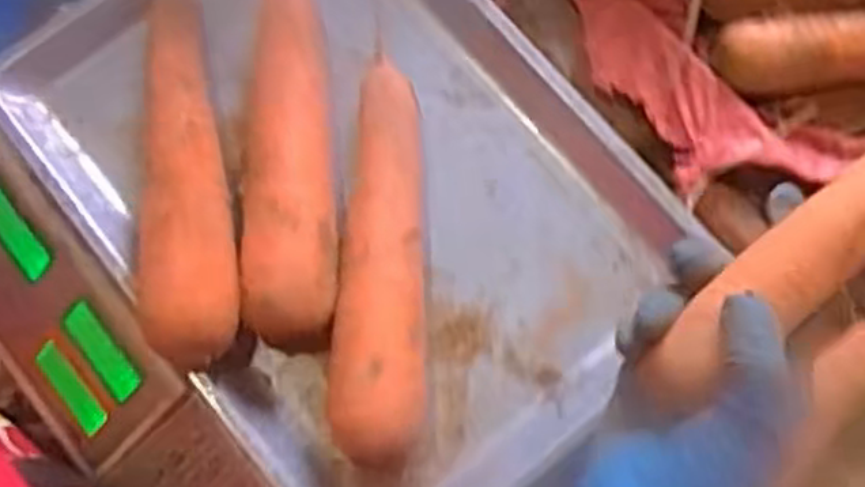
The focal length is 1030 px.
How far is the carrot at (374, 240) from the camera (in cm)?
49.9
